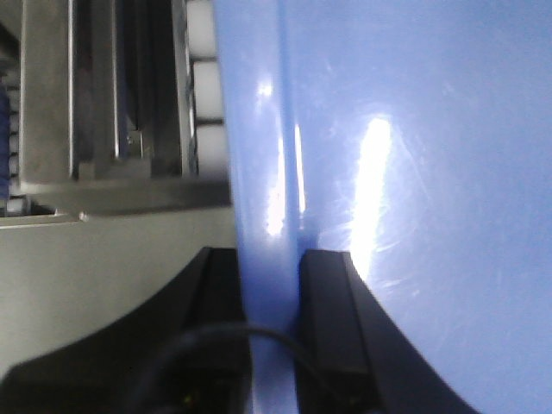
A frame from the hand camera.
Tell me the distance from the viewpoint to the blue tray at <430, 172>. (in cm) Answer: 15.6 cm
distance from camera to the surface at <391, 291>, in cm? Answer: 15.4 cm
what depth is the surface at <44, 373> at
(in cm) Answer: 6.0 cm
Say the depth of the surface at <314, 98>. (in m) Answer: 0.149 m
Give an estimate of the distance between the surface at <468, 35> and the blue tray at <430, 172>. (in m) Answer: 0.052 m
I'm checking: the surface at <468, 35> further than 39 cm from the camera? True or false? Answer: false
